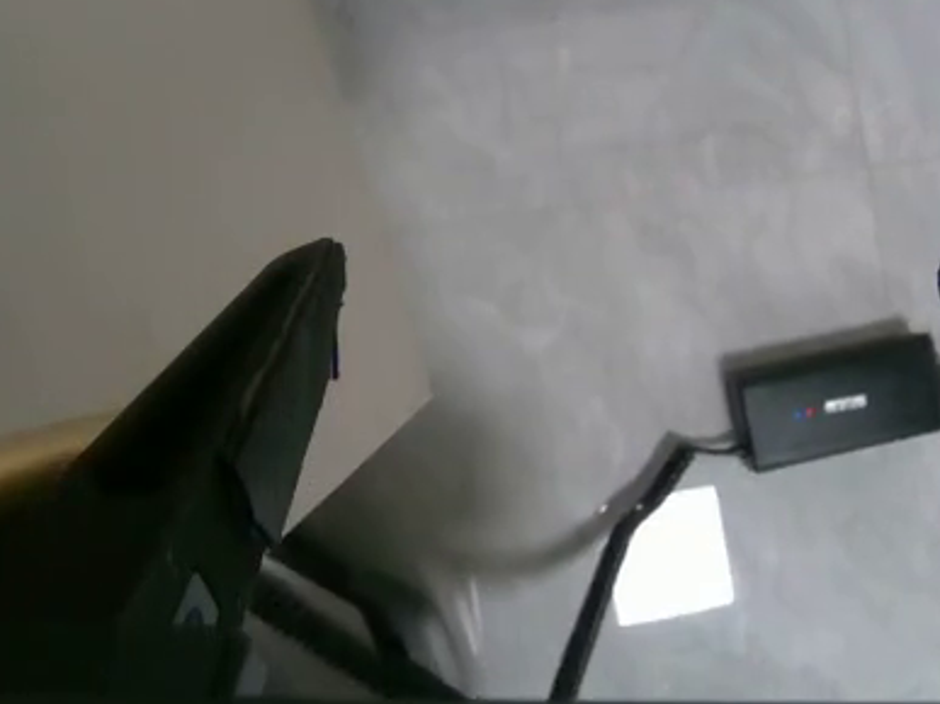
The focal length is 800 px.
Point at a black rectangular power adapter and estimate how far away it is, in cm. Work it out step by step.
Position in the image: (822, 404)
Opposite edges: (830, 349), (850, 450)
Size in the image = √((850 − 830)² + (450 − 349)²) = 103 px
Actual size ≈ 9.6 cm
Depth = focal length × actual size / size in the image = 800 × 9.6 / 103 = 74.6 cm
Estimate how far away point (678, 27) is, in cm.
80.2
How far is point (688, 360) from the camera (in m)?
0.800
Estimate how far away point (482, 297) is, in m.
0.785
